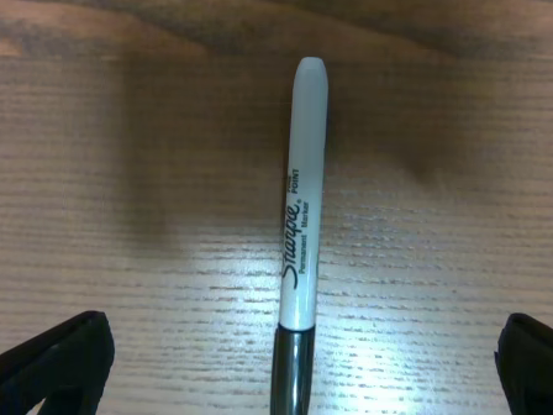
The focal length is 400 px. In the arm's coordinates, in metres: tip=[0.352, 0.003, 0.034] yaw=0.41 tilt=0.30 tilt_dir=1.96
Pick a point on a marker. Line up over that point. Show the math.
Marker: at (294, 339)
Going straight down, the gripper lands at: (298, 280)
Error right in the image ≈ -0.001 m
Error up in the image ≈ -0.022 m
Image right, in the arm's axes = (cos(yaw), sin(yaw)) = (cos(0.41), sin(0.41)) = (0.917, 0.399)
Image up, in the arm's axes = (-sin(yaw), cos(yaw)) = (-0.399, 0.917)
Move = error right × image right + error up × image up = -0.001 × (0.917, 0.399) + (-0.022) × (-0.399, 0.917) = (0.008, -0.021) m
New position = tip + move = (0.352, 0.003) + (0.008, -0.021) = (0.360, -0.018) m
Distance to move = √(0.008² + (-0.021)²) = 0.022 m
Lined up before the move (within 0.02 m)? 0.022 ≥ 0.02, so no
